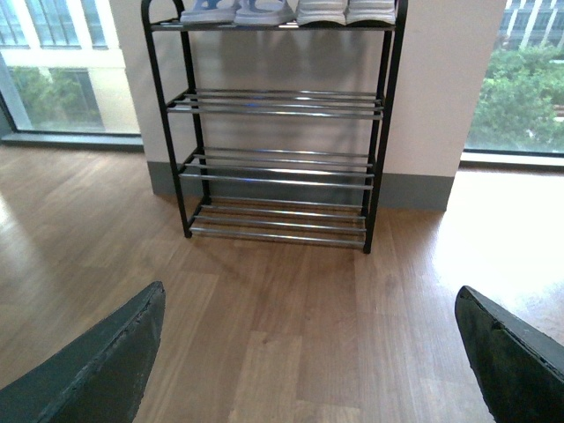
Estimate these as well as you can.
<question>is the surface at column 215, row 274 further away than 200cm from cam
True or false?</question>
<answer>false</answer>
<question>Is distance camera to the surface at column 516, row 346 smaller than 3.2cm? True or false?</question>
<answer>false</answer>
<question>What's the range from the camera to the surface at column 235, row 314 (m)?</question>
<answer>0.770m</answer>
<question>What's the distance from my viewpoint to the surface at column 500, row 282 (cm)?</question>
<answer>84.0cm</answer>
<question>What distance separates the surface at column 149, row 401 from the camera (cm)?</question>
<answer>61.1cm</answer>
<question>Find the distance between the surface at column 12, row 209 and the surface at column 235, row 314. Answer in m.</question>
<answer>0.903m</answer>
